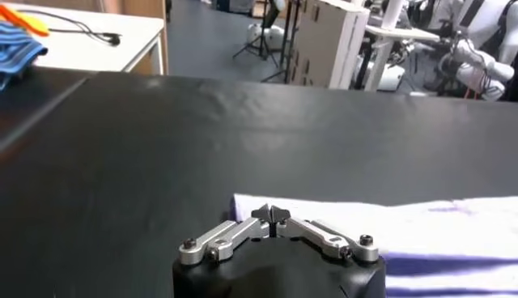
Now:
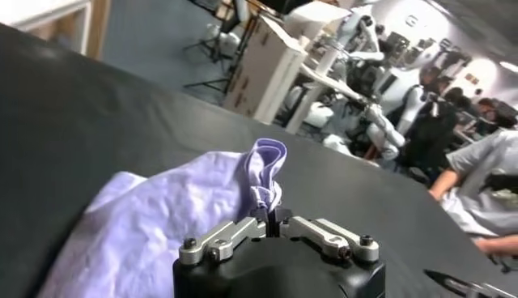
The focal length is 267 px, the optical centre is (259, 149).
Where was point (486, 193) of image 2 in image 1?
out of view
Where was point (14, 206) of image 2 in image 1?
[188, 212]
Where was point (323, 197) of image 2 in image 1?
[462, 148]
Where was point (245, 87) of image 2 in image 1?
[308, 70]
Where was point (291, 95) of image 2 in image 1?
[355, 65]
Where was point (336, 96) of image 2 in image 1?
[407, 49]
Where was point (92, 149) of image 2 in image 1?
[223, 151]
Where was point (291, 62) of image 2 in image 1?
[354, 26]
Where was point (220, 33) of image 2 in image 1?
[263, 30]
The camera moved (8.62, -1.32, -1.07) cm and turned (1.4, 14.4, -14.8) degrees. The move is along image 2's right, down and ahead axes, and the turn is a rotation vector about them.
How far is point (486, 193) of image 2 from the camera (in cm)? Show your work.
Match in image 1: out of view, so can't triangulate
Estimated depth ~ 122.4 cm
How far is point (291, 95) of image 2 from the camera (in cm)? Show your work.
Match in image 1: (355, 65)
Lens distortion: small
Corrected for the turn = (355, 65) rotated by (-1.4, -14.4, 14.8) degrees = (300, 94)
Parallax in x = 300 - 291 = 9 px, too small to triangulate
Estimated depth ~ 316.7 cm
